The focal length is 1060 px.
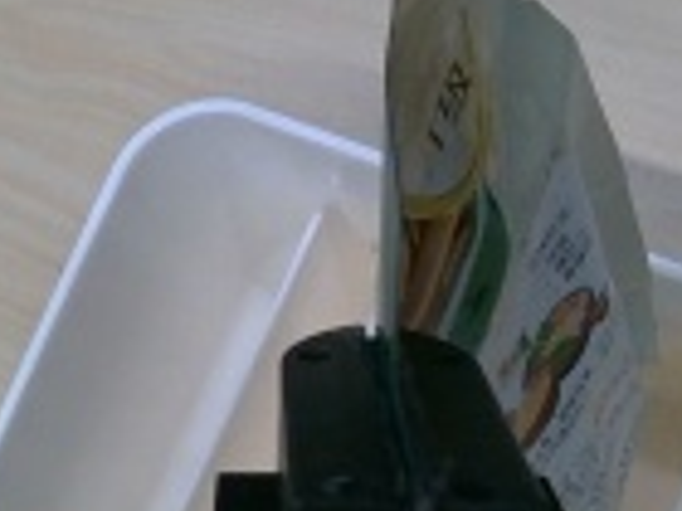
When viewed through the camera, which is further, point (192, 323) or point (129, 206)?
point (192, 323)

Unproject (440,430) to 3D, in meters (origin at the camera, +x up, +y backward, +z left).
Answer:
(-0.014, -0.087, -0.008)

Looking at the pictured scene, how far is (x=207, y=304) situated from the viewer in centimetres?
29.2

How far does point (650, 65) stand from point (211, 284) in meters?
0.142

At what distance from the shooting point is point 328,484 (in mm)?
79

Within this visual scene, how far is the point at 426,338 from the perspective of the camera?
0.117 metres

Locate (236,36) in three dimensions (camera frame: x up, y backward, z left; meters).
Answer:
(0.071, -0.351, 0.035)

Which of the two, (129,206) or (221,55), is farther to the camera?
(221,55)

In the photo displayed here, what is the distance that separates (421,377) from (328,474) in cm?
2.1

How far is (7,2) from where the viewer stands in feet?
1.234

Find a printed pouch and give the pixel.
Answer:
(499, 206)

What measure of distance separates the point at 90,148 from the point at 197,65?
0.045 metres

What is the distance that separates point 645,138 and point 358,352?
22.1 cm

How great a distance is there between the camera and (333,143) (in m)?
0.232

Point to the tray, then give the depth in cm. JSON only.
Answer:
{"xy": [60, 455], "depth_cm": 25.3}

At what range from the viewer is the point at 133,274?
25.7 centimetres

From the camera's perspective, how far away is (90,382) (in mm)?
254

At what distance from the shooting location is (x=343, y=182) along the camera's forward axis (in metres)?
0.247
